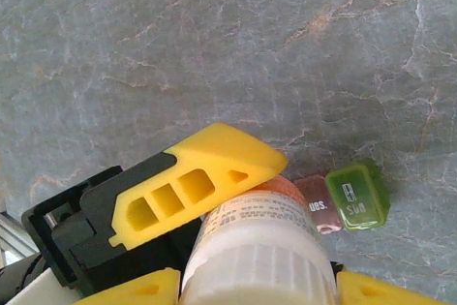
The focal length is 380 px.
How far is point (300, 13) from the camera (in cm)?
24.8
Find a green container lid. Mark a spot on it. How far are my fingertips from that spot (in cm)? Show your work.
Where the fingertips would meet: pixel (264, 289), depth ≈ 9.3 cm
Green container lid: pixel (357, 189), depth ≈ 23.0 cm
Ahead = object depth - fingertip depth = 23.0 - 9.3 = 13.7 cm
Right of the fingertips ≈ 5.7 cm
Down from the fingertips ≈ -0.9 cm
Straight-line distance = sqrt(ahead^2 + right^2 + down^2) = sqrt(13.7^2 + 5.7^2 + (-0.9)^2) = 14.9 cm
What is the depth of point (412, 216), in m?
0.240
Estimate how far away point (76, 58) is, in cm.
40.5
